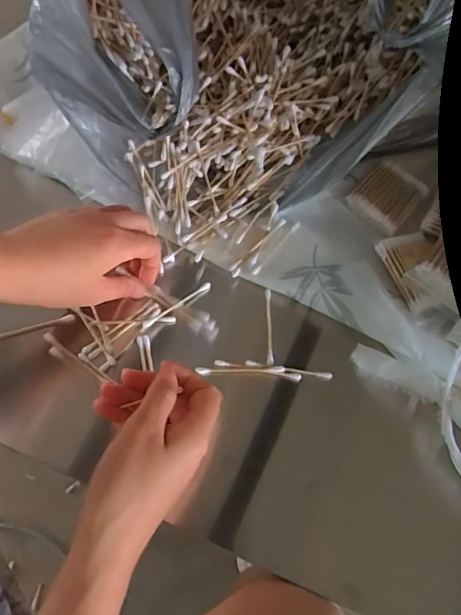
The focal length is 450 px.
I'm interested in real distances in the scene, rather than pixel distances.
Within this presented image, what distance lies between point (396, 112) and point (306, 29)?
160mm

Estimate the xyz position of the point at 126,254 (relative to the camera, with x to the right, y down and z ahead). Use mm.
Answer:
(-78, -40, 338)

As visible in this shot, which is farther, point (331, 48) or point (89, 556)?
point (331, 48)

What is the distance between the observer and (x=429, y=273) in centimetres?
37.6

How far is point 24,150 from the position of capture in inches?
16.87

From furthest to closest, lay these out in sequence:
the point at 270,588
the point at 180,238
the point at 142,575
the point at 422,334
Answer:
1. the point at 142,575
2. the point at 180,238
3. the point at 422,334
4. the point at 270,588

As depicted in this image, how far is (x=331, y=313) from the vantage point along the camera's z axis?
1.255 ft

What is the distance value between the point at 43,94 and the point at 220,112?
0.681 ft

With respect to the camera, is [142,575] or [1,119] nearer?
[1,119]

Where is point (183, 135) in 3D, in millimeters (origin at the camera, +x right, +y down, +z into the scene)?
(-43, -158, 412)

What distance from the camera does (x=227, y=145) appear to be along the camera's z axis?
409mm

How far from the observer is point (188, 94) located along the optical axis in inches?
14.25

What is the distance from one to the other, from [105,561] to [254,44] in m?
0.44

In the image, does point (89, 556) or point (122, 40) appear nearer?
point (89, 556)

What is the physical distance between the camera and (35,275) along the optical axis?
29.6cm

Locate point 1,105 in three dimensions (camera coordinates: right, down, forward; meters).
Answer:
(-0.243, -0.214, 0.476)

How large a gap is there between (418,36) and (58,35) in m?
0.27

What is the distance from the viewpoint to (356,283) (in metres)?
0.39

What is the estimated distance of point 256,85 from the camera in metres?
0.40

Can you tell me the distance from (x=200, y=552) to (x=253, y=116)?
25.69 inches

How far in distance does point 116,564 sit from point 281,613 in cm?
11.6

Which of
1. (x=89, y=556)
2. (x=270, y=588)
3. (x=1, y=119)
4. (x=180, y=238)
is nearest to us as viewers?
(x=89, y=556)

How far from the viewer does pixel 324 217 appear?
0.43 metres
